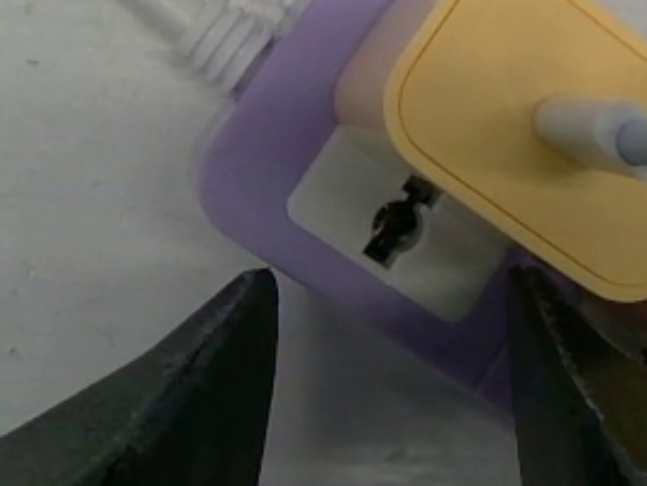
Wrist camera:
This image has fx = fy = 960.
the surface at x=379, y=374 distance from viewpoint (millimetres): 180
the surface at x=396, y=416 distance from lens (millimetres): 182
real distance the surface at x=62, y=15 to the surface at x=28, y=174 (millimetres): 27
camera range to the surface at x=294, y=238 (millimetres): 143
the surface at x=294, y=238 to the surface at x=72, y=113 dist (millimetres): 49
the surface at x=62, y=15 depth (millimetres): 164
